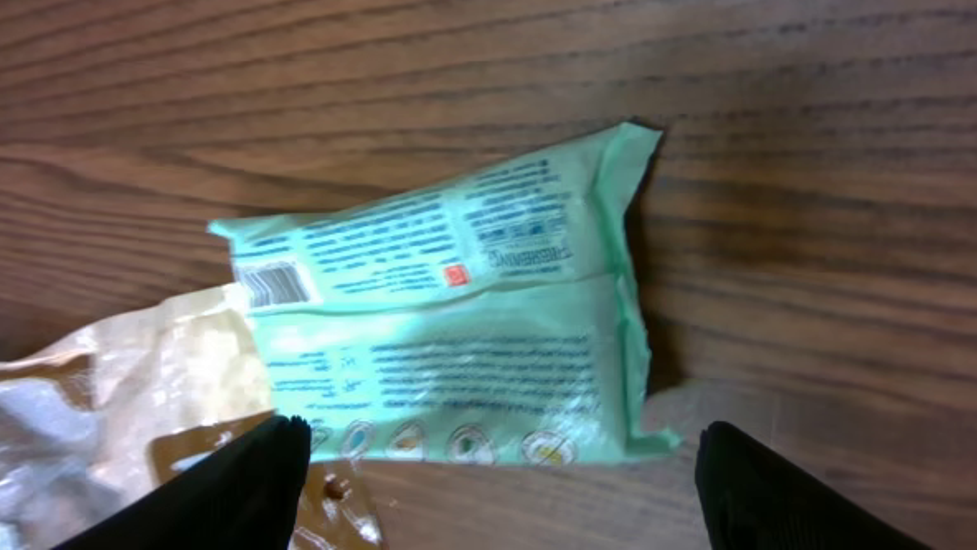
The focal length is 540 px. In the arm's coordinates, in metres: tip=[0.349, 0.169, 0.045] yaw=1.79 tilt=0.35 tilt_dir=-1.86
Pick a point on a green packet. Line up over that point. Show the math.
Green packet: at (448, 326)
Going straight down, the gripper lands at: (543, 371)
Gap right in the picture ≈ -0.024 m
Gap up in the picture ≈ 0.006 m
Picture right, in the arm's axes = (cos(yaw), sin(yaw)) = (cos(1.79), sin(1.79)) = (-0.217, 0.976)
Picture up, in the arm's axes = (-sin(yaw), cos(yaw)) = (-0.976, -0.217)
Move = gap right × picture right + gap up × picture up = -0.024 × (-0.217, 0.976) + 0.006 × (-0.976, -0.217) = (-0.001, -0.025) m
Goal = tip + move = (0.349, 0.169) + (-0.001, -0.025) = (0.348, 0.144) m
Distance to move = √((-0.001)² + (-0.025)²) = 0.025 m
Lined up before moving (within 0.02 m)? 0.025 ≥ 0.02, so no
